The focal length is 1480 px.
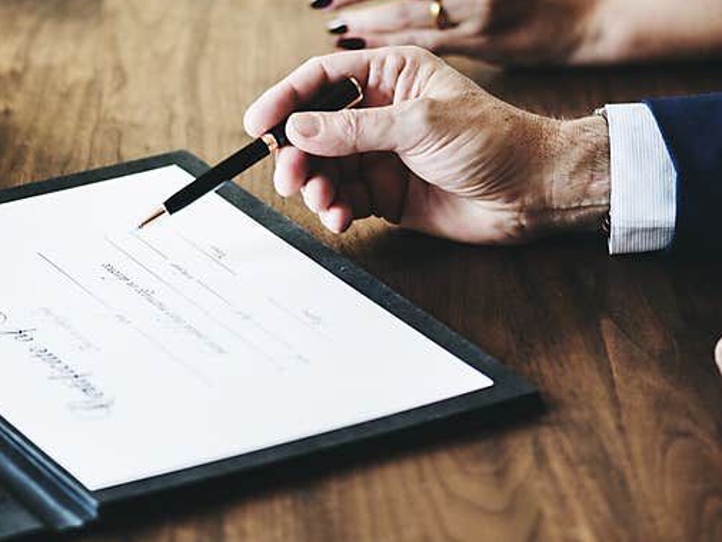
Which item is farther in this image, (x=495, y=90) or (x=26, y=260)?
(x=495, y=90)

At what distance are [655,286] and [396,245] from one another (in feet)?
0.58

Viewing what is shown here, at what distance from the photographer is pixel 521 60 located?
1300 mm

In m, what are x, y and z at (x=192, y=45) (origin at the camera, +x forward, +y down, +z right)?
(1.30, -0.20, -0.15)

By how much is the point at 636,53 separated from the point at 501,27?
121 millimetres

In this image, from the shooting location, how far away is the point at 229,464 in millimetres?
756

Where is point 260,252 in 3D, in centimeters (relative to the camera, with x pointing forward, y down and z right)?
(96, -1, -6)

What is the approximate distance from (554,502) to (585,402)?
3.9 inches

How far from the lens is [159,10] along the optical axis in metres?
1.36

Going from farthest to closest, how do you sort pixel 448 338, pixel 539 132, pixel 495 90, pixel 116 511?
pixel 495 90 > pixel 539 132 > pixel 448 338 > pixel 116 511

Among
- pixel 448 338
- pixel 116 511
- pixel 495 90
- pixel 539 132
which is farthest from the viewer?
pixel 495 90

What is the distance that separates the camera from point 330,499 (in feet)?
2.50

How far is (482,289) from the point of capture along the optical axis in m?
0.96

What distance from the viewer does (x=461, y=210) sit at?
3.36 feet

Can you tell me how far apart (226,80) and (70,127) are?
5.9 inches

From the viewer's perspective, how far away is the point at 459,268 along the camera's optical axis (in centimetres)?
99

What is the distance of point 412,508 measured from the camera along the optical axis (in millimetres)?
756

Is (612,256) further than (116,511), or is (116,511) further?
(612,256)

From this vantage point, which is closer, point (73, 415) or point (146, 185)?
point (73, 415)

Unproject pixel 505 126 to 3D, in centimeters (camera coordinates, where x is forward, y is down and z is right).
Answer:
(100, -10, 10)

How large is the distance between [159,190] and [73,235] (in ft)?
0.29

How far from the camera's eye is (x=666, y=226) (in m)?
1.00

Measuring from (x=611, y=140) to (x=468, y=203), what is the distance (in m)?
0.11
